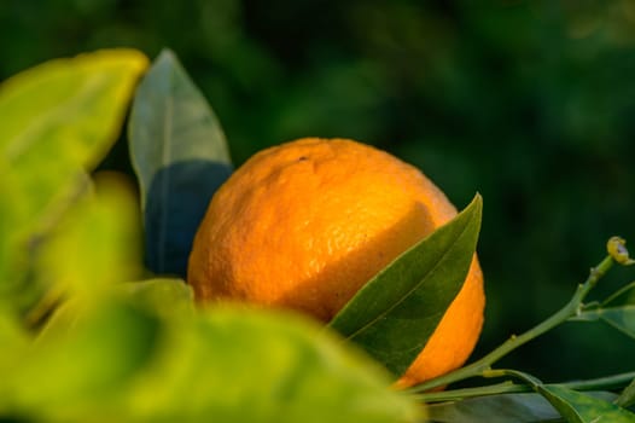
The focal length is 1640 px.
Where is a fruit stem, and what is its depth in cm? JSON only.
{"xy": [522, 337], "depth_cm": 38.9}
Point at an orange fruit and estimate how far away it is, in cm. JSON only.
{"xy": [326, 237], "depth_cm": 37.7}
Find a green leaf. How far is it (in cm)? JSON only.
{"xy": [174, 161], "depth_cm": 45.2}
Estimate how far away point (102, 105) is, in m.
0.27
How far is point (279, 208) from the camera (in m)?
0.38
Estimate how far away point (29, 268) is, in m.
0.27
